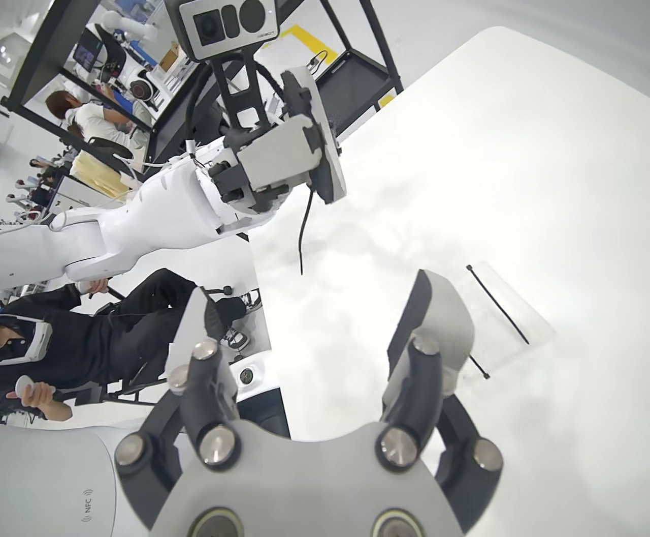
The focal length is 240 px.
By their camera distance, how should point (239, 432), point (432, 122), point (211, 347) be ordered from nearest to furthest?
point (239, 432), point (211, 347), point (432, 122)

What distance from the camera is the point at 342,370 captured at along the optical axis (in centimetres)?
33.6

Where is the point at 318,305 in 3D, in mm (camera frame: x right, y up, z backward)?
(7, -62, -391)

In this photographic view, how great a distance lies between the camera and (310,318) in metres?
0.393

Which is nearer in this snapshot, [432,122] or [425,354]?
[425,354]

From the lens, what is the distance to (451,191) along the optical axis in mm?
321

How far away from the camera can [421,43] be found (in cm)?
118.6

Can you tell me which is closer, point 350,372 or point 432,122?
point 350,372

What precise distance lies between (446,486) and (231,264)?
1.529 meters

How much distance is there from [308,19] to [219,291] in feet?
8.336

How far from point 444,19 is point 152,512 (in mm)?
1934

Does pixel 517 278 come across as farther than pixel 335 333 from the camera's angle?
No

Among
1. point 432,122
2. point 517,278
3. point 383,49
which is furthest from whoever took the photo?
point 383,49

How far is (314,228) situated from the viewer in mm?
449

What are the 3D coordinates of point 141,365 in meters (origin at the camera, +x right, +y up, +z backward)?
(-0.707, -0.402, -1.005)

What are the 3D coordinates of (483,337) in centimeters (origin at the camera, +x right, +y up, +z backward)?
(18.3, -7.5, -25.3)

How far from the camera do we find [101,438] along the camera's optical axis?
369mm

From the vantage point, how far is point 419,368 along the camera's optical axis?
7.0cm

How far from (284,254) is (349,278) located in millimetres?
156

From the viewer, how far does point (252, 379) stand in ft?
2.131

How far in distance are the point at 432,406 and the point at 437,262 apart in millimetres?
275

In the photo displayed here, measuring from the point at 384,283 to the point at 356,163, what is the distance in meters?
0.236

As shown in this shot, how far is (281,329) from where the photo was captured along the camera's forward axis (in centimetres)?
42.0
